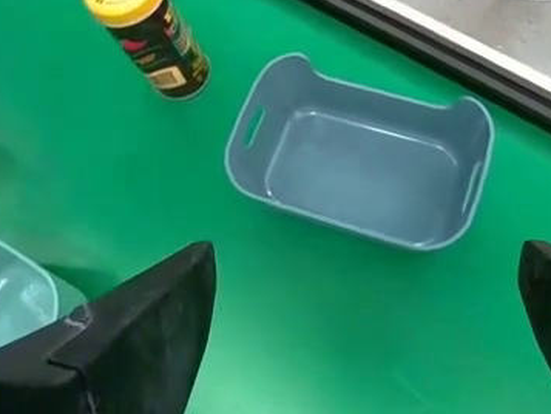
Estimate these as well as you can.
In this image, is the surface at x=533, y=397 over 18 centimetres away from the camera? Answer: Yep.
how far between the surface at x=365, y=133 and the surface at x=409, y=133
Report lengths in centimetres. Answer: 3.3
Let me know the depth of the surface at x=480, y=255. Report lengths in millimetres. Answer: 329
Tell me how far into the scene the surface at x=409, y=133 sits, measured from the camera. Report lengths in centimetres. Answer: 35.5
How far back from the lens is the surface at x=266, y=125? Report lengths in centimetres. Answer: 35.3
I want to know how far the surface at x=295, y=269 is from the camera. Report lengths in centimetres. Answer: 35.2
